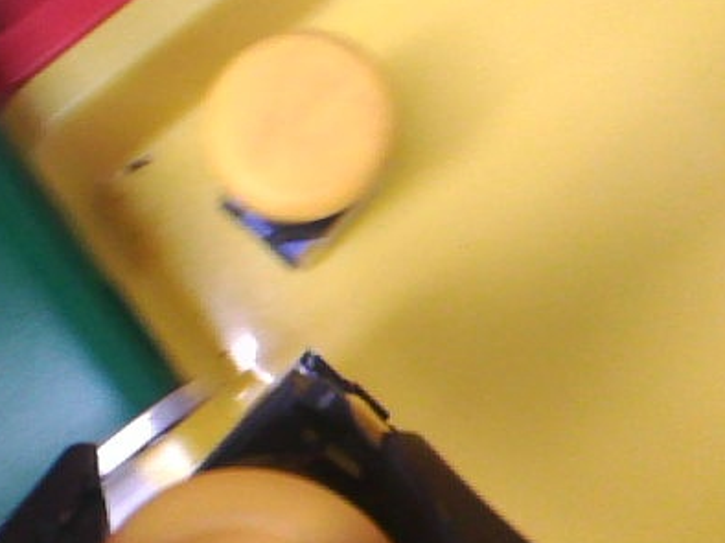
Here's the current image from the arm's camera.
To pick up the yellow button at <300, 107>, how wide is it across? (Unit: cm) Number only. 3.7
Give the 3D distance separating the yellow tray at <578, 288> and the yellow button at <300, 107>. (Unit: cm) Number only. 10.9
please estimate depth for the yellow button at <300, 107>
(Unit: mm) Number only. 182
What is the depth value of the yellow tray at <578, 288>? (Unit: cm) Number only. 24.5
